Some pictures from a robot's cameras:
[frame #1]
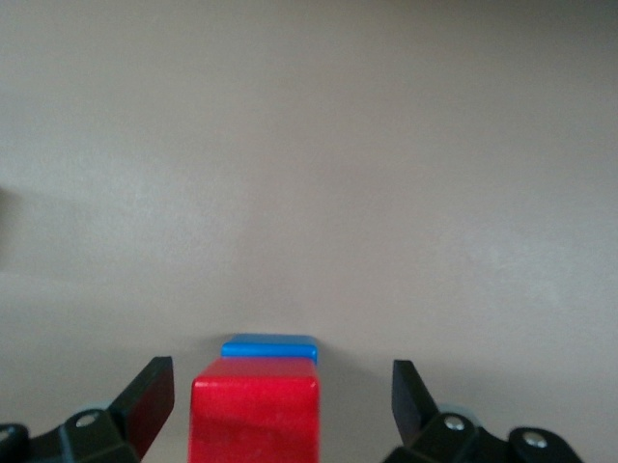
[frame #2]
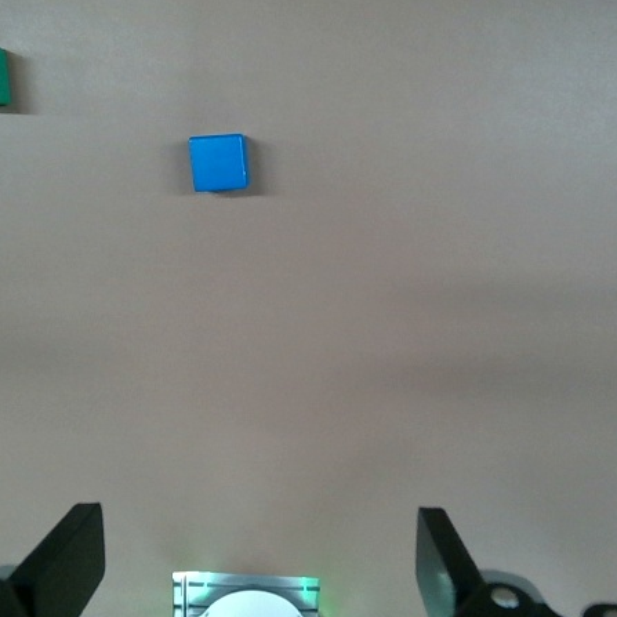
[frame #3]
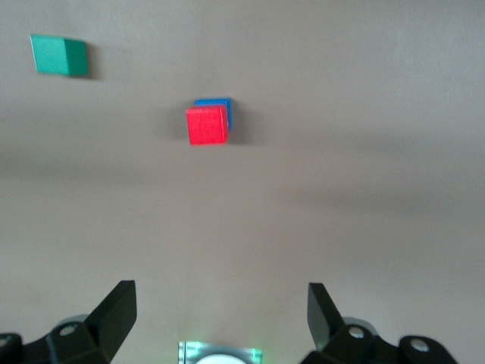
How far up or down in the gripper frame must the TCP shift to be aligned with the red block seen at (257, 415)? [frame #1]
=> A correction of 0.7 cm down.
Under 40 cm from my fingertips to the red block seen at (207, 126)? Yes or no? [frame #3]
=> Yes.
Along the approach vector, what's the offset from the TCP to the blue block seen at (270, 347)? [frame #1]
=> Estimated 3.1 cm.
